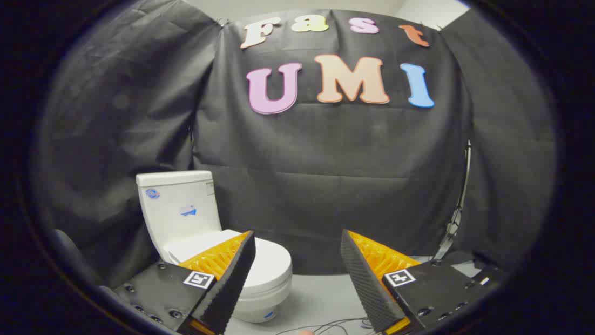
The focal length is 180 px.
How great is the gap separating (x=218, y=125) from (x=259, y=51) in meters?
0.452

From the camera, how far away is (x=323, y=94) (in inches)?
24.91

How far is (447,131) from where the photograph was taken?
566 mm

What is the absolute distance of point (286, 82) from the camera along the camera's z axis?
651mm

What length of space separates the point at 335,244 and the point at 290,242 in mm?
203

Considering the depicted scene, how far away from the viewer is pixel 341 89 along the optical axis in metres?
0.621

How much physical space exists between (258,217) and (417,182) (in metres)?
0.719

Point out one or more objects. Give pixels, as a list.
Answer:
- white toilet (206, 235)
- smooth grey floor (319, 300)
- toilet lid (268, 265)

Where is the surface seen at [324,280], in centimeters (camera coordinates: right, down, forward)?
(14.2, 71.3, 78.1)

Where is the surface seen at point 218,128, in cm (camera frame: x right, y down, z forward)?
(-35.9, -19.9, 72.8)

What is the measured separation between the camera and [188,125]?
765mm

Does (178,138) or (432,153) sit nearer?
(432,153)

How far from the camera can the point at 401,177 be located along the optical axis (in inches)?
25.05

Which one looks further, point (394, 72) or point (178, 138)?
point (178, 138)

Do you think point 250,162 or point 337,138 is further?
point 250,162

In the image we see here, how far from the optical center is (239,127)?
712mm

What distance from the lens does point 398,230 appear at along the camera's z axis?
671 millimetres

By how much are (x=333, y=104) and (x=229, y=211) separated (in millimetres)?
709
